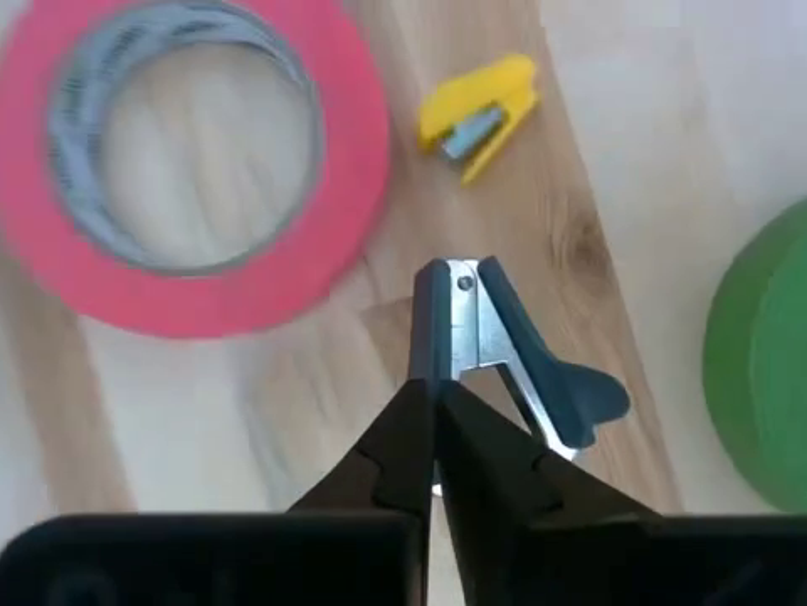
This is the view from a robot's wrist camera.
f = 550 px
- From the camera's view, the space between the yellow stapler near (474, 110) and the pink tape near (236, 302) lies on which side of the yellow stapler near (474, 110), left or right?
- Left
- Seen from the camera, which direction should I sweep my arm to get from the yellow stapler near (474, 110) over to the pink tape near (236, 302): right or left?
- Left
